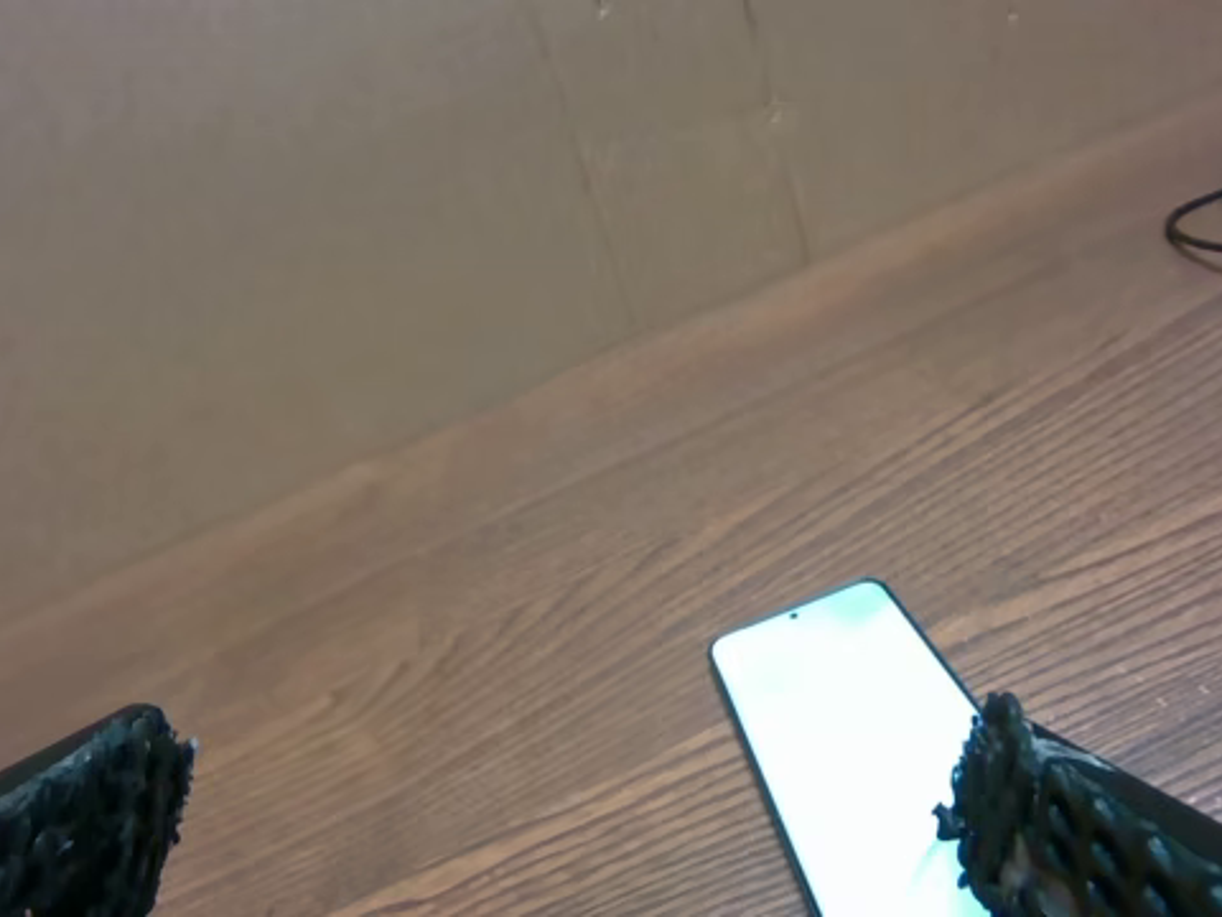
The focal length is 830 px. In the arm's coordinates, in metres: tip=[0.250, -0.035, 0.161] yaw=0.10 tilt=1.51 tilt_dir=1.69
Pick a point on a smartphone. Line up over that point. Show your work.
Smartphone: at (849, 699)
Going straight down, the gripper lands: below the image
Gap right in the image: about 0.044 m
Gap up in the image: about 0.147 m
Image right, in the arm's axes = (cos(yaw), sin(yaw)) = (cos(0.10), sin(0.10)) = (0.995, 0.100)
Image up, in the arm's axes = (-sin(yaw), cos(yaw)) = (-0.100, 0.995)
Move = gap right * image right + gap up * image up = 0.044 * (0.995, 0.100) + 0.147 * (-0.100, 0.995) = (0.029, 0.151) m
Target = tip + move = (0.250, -0.035) + (0.029, 0.151) = (0.279, 0.116) m
Distance to move = sqrt(0.029^2 + 0.151^2) = 0.154 m
Lined up before moving (within 0.02 m)? 0.154 >= 0.02, so no
